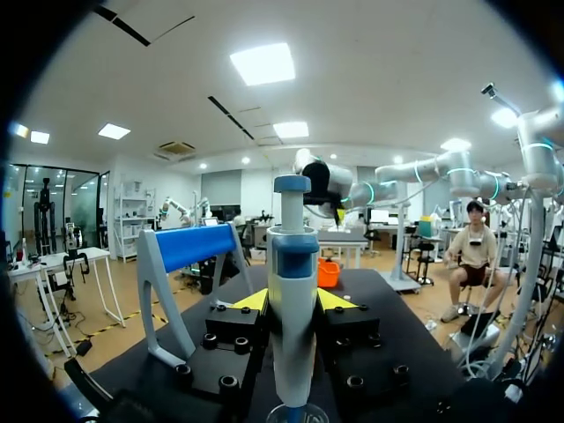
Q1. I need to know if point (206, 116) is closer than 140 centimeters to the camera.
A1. No

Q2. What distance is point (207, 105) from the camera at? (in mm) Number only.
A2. 2117

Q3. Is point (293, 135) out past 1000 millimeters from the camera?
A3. Yes

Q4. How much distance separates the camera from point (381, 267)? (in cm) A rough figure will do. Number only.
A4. 329

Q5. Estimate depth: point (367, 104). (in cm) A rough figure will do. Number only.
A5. 219

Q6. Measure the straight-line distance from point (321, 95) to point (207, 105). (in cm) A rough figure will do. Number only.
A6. 161

